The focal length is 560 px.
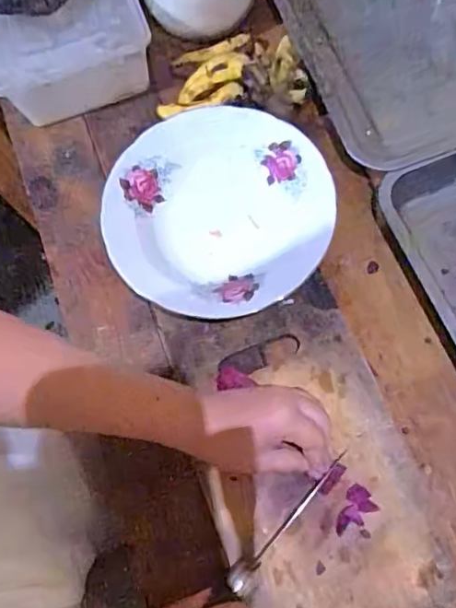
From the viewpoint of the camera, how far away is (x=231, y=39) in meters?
0.613

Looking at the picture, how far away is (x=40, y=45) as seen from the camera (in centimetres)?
56.9

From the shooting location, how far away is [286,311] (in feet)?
1.742

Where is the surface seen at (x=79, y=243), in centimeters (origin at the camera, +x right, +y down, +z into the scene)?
(-15.2, -6.1, 58.9)

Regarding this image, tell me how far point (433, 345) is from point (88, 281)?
347mm

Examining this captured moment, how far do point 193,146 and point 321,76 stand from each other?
0.146 meters

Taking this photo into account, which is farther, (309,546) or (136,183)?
(136,183)

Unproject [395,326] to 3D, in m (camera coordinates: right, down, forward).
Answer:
(0.162, 0.022, 0.525)

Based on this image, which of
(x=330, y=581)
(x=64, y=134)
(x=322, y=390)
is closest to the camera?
(x=330, y=581)

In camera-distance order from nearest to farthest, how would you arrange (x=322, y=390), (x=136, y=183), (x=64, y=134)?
(x=322, y=390) → (x=136, y=183) → (x=64, y=134)

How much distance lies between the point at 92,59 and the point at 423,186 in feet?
1.142

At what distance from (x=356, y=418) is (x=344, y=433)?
18mm

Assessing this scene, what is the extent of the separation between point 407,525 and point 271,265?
0.261m

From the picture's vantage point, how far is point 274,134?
561mm

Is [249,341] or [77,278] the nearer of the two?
[249,341]

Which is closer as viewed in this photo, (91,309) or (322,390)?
(322,390)

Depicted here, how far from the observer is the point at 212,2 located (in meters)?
0.599

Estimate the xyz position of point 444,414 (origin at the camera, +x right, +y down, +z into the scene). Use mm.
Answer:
(200, 102, 496)

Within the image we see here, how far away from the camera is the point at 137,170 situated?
1.848 feet

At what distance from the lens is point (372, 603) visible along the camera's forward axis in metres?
0.435

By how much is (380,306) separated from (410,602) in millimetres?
259

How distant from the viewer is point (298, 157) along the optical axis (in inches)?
21.90

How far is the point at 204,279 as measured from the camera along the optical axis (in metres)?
0.541
